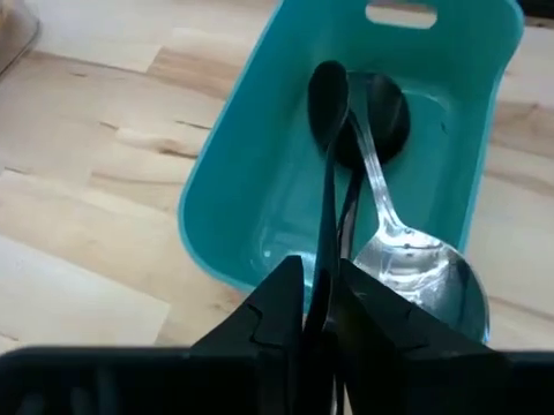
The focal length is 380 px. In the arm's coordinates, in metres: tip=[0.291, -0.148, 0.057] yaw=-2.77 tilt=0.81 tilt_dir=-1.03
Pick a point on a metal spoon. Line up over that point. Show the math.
Metal spoon: pixel (404, 248)
Where the gripper would land: (333, 314)
Gap right in the picture ≈ 0.026 m
Gap up in the picture ≈ 0.008 m
Picture right, in the arm's axes = (cos(yaw), sin(yaw)) = (cos(-2.77), sin(-2.77)) = (-0.932, -0.363)
Picture up, in the arm's axes = (-sin(yaw), cos(yaw)) = (0.363, -0.932)
Move = gap right × picture right + gap up × picture up = 0.026 × (-0.932, -0.363) + 0.008 × (0.363, -0.932) = (-0.021, -0.017) m
New position = tip + move = (0.291, -0.148) + (-0.021, -0.017) = (0.270, -0.165) m
Length of the move = √((-0.021)² + (-0.017)²) = 0.027 m
Already lined up (within 0.02 m)? 0.027 ≥ 0.02, so no
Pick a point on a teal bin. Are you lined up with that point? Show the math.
Teal bin: pixel (248, 150)
Where the gripper would land: (333, 314)
Gap right in the picture ≈ -0.032 m
Gap up in the picture ≈ 0.066 m
Picture right, in the arm's axes = (cos(yaw), sin(yaw)) = (cos(-2.77), sin(-2.77)) = (-0.932, -0.363)
Picture up, in the arm's axes = (-sin(yaw), cos(yaw)) = (0.363, -0.932)
Move = gap right × picture right + gap up × picture up = -0.032 × (-0.932, -0.363) + 0.066 × (0.363, -0.932) = (0.054, -0.050) m
New position = tip + move = (0.291, -0.148) + (0.054, -0.050) = (0.345, -0.198) m
Length of the move = √(0.054² + (-0.050)²) = 0.074 m
Lined up (within 0.02 m)? 0.074 ≥ 0.02, so no
